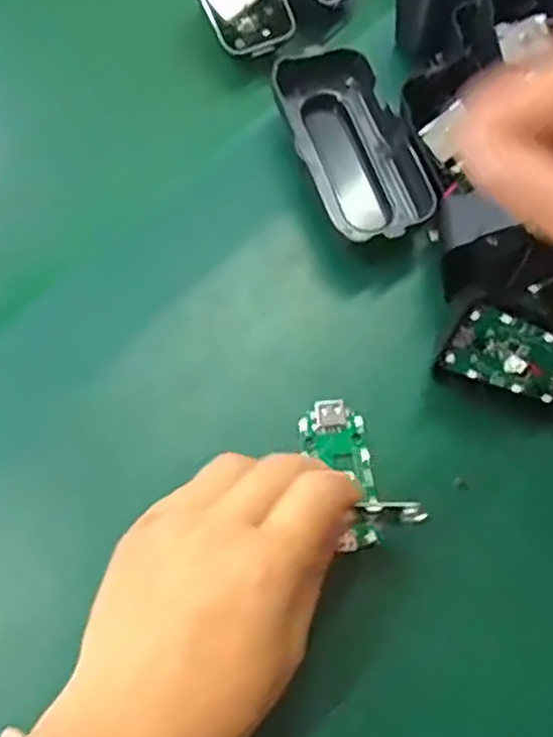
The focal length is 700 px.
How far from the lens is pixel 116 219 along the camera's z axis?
1102 mm

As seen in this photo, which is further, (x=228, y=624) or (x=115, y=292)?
(x=115, y=292)

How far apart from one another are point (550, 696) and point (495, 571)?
52mm

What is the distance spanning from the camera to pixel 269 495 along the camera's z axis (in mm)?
240

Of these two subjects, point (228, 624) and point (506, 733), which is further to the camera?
point (506, 733)

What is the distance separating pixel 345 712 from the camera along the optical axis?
0.917 feet

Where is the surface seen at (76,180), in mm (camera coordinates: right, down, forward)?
(-310, -290, 1077)

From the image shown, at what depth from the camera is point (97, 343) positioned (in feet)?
3.66

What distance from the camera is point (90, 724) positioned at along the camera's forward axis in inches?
8.61

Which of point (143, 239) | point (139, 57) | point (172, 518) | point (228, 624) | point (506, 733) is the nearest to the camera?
point (228, 624)

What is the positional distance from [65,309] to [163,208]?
22.5 centimetres

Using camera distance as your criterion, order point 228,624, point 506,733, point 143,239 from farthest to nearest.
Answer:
point 143,239, point 506,733, point 228,624

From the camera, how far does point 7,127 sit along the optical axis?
1027 mm

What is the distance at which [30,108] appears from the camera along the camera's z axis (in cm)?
102.5

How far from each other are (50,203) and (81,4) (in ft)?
0.92

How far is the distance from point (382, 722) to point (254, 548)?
0.12 m

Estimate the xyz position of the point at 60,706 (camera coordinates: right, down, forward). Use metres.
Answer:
(-0.071, 0.111, 0.227)

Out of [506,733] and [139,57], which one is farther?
[139,57]

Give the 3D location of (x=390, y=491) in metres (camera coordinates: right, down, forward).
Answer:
(0.050, 0.054, 0.306)

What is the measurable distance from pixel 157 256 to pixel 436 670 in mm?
946

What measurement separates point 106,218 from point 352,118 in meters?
0.80

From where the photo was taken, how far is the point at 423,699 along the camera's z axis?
11.21 inches

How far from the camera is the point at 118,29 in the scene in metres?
0.99
